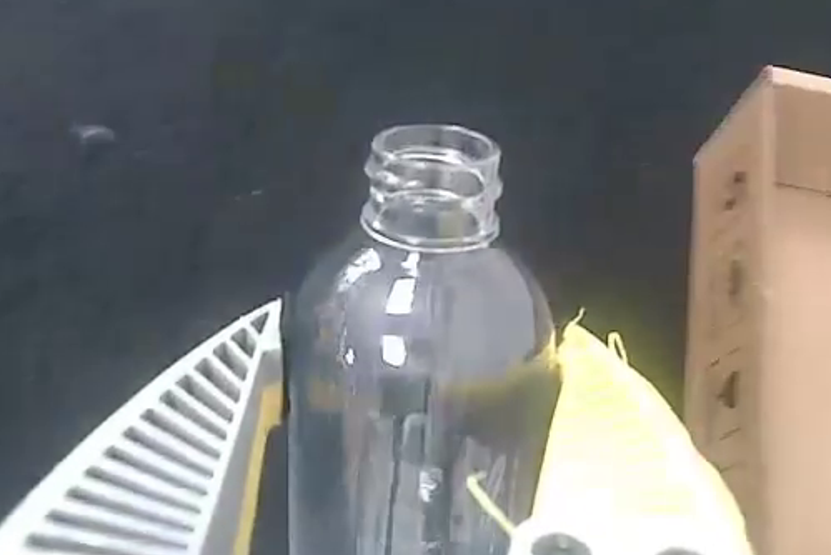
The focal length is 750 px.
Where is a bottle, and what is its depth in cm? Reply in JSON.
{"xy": [423, 379], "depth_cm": 10.9}
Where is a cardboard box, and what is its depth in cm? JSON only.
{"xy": [808, 370], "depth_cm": 23.9}
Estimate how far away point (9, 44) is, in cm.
28.5
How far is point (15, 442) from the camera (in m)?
0.220
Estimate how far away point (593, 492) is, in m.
0.089
